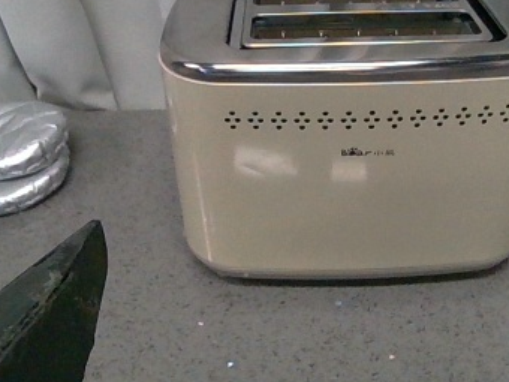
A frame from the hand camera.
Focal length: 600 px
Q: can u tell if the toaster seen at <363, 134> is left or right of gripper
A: For the toaster seen at <363, 134>, it's right.
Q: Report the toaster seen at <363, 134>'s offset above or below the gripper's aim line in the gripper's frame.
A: Go 12.2 centimetres down.
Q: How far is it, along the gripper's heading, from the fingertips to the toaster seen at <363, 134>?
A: 21.9 centimetres forward.
